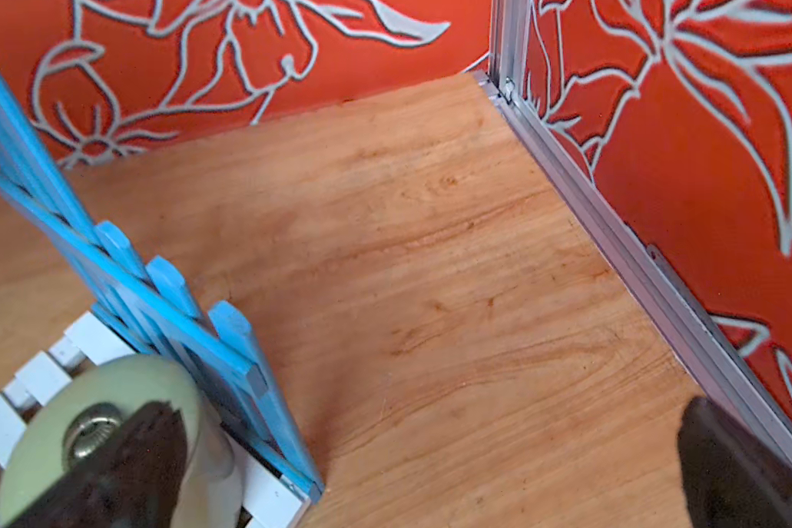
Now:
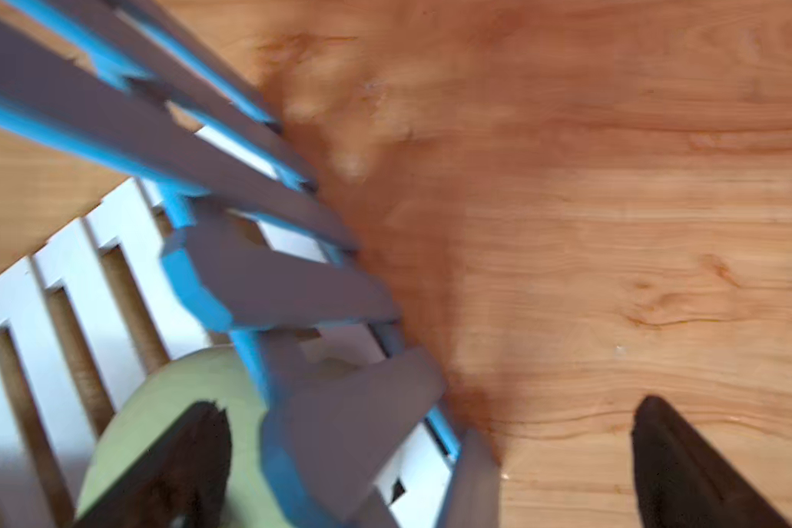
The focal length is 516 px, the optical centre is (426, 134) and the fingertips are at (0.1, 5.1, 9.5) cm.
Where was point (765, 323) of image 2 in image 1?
[467, 325]
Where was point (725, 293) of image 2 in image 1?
[442, 318]
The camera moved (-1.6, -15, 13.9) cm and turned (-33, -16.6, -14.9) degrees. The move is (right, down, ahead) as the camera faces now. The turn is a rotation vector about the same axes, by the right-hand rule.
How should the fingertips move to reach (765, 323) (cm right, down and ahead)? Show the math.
Match in image 1: (467, 325)
Lens distortion: small
Without the rotation = (467, 325) rotated by (33, 16.6, 14.9) degrees = (609, 46)
Disparity in y = 46 − 323 = -277 px
Pixels from centre = 46 − 134 = -88 px
Depth = (focal length × move down − pixels from centre × move ahead) / disparity = (516 × (-15) − (-88) × 13.9) / (-277) = (-7740 − (-1223.2)) / (-277) = -6516.8 / (-277) = 23.5 cm
Right of the camera ≈ 15.5 cm
Down from the camera ≈ 8.0 cm
Offset = (right, down, depth) − fingertips = (15.5, 8.0, 23.5) − (0.1, 5.1, 9.5) = (15.4, 2.9, 14.0) cm
Would closing now pinch that exact spot? no
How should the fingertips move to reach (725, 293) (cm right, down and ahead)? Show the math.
Match in image 1: (442, 318)
Lens distortion: small
Without the rotation = (442, 318) rotated by (33, 16.6, 14.9) degrees = (587, 32)
Disparity in y = 32 − 293 = -261 px
Pixels from centre = 32 − 134 = -102 px
Depth = (focal length × move down − pixels from centre × move ahead) / disparity = (516 × (-15) − (-102) × 13.9) / (-261) = (-7740 − (-1417.8)) / (-261) = -6322.2 / (-261) = 24.2 cm
Right of the camera ≈ 14.1 cm
Down from the camera ≈ 7.0 cm
Offset = (right, down, depth) − fingertips = (14.1, 7.0, 24.2) − (0.1, 5.1, 9.5) = (14.0, 1.9, 14.7) cm
Would closing now pinch that exact spot? no
